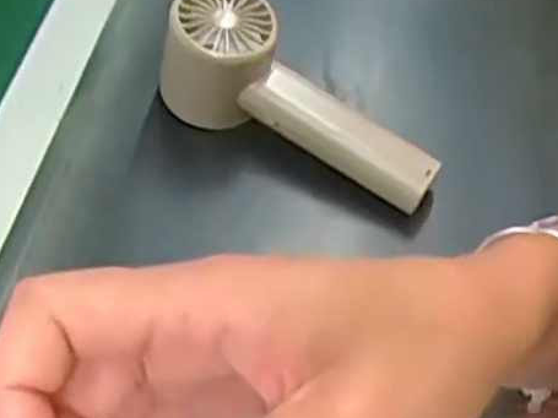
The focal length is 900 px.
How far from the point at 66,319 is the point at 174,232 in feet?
0.956

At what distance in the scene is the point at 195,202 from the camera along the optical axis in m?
0.487

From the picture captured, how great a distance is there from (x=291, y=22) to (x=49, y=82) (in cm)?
39.6

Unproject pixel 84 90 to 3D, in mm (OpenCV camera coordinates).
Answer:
(-102, -62, 478)

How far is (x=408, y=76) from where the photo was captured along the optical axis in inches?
32.33

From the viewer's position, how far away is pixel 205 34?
45.4 cm

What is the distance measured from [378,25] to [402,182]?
0.376m

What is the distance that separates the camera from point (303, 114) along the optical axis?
1.528ft

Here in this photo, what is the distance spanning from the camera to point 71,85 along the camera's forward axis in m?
0.473

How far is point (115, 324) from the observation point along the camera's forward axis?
19.4cm

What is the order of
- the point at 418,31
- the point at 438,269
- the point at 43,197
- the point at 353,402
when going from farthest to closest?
the point at 418,31 > the point at 43,197 > the point at 438,269 > the point at 353,402

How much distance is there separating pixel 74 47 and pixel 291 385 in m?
0.330

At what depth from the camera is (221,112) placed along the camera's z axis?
0.474m

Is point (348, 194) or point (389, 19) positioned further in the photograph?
point (389, 19)

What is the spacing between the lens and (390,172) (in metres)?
0.461

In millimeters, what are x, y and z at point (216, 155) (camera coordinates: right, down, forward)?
(-33, -29, 485)

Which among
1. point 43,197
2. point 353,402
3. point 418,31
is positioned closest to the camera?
point 353,402

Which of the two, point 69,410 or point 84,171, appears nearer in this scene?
point 69,410

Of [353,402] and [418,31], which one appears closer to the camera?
[353,402]

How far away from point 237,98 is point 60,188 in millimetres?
100

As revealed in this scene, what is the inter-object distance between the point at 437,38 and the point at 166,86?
1.210 ft

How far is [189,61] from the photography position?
451 mm

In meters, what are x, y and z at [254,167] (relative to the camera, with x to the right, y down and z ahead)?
(-0.013, -0.022, 0.482)
